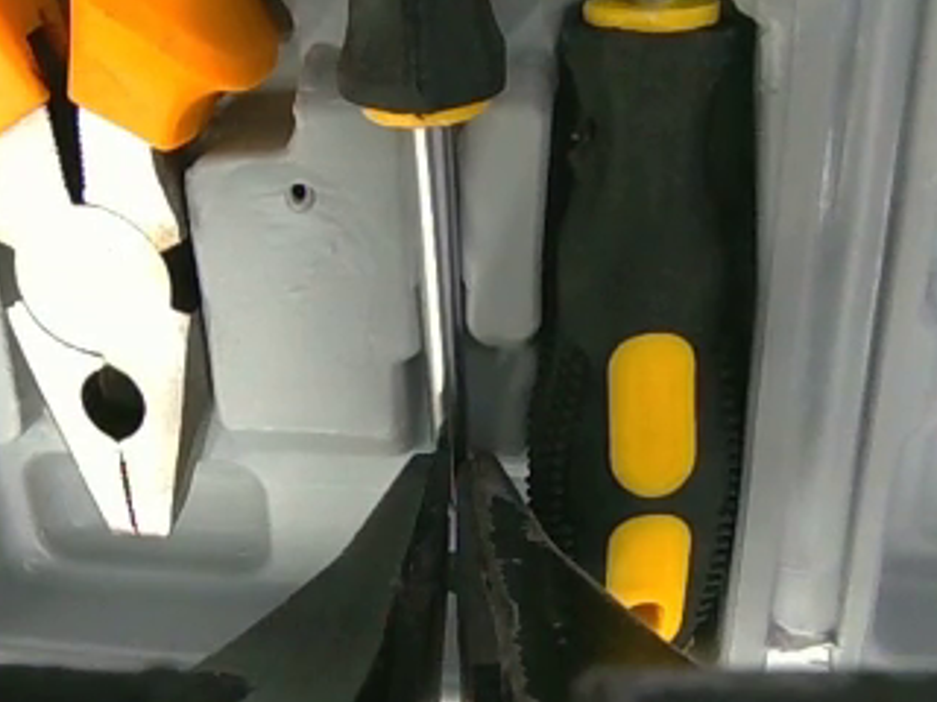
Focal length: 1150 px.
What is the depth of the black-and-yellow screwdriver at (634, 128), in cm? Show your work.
Real span ≈ 2.1 cm
Opposite edges: (553, 122), (755, 138)
Span in pixels = √((755 − 553)² + (138 − 122)²) = 203 px
Distance = focal length × real span / span in pixels = 1150 × 2.1 / 203 = 11.9 cm
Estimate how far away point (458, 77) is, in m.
0.110
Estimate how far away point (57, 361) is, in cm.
14.4
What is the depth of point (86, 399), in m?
0.146
